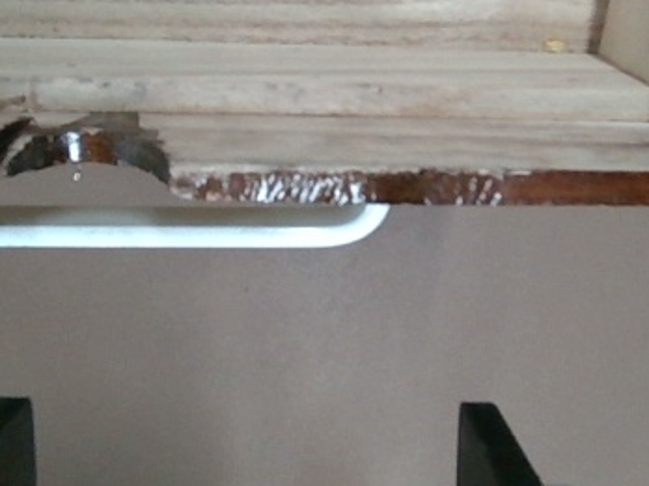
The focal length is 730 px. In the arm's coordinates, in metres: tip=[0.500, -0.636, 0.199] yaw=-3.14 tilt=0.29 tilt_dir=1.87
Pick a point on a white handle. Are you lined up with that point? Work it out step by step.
White handle: pixel (90, 220)
Where the gripper would land: (231, 152)
Offset right in the image ≈ -0.042 m
Offset up in the image ≈ 0.029 m (measured in the arm's xy plane; from this camera angle, the point appears below the landing spot)
Image right, in the arm's axes = (cos(yaw), sin(yaw)) = (cos(-3.14), sin(-3.14)) = (-1.000, -0.002)
Image up, in the arm's axes = (-sin(yaw), cos(yaw)) = (0.002, -1.000)
Move = offset right · image right + offset up · image up = -0.042 · (-1.000, -0.002) + 0.029 · (0.002, -1.000) = (0.042, -0.029) m
Goal = tip + move = (0.500, -0.636) + (0.042, -0.029) = (0.542, -0.665) m
Distance to move = √(0.042² + (-0.029)²) = 0.051 m
Lined up (within 0.02 m)? 0.051 ≥ 0.02, so no
